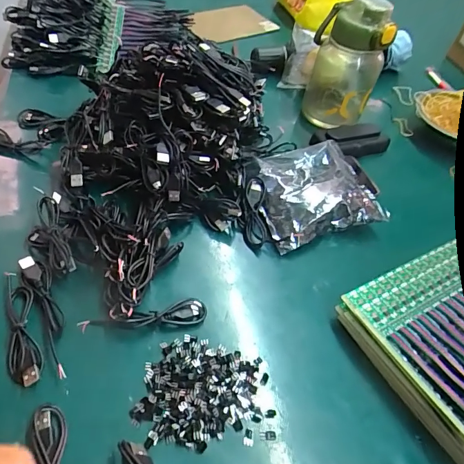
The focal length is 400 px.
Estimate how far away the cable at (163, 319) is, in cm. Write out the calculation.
Endpoints: (83, 332), (205, 307)
Physical size ≈ 11.2 cm
Size in the image = sqrt((205 - 83)^2 + (332 - 307)^2) = 125 px
Distance = focal length * physical size / size in the image = 400 * 11.2 / 125 = 35.8 cm
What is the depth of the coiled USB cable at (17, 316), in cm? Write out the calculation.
Endpoints: (22, 279), (25, 388)
Physical size ≈ 9.3 cm
Size in the image = sqrt((25 - 22)^2 + (388 - 279)^2) = 109 px
Distance = focal length * physical size / size in the image = 400 * 9.3 / 109 = 34.1 cm
